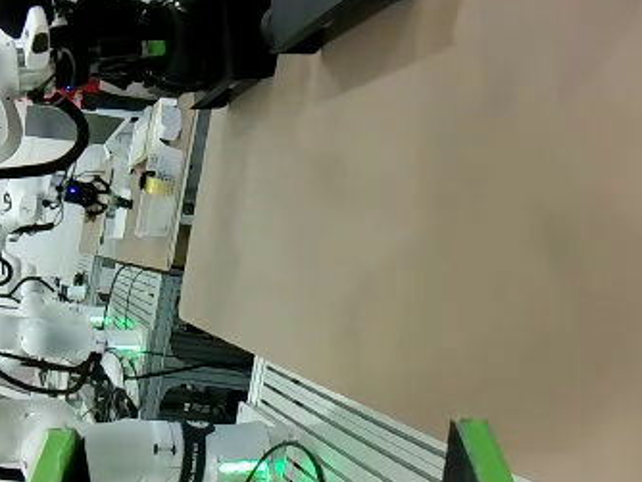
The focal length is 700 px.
Question: Need to know the nearer one: the spot at [573, 96] or the spot at [123, 454].
Answer: the spot at [573, 96]

Question: please estimate depth for the spot at [172, 331]
Answer: 2.088 metres

Question: Tell me the distance between the spot at [150, 446] and the spot at [548, 461].
Answer: 0.736 metres

Question: At what distance from the camera does the spot at [91, 440] appear?
Answer: 0.957 metres

Question: Give the depth of the spot at [373, 300] relative to the camera.
Answer: 0.622 metres

Question: Is the spot at [548, 461] nearer than 0.5 metres to the camera or not? Yes or no?
Answer: yes

Question: distance from the spot at [172, 331] to the spot at [91, 440]?
Answer: 1.138 metres

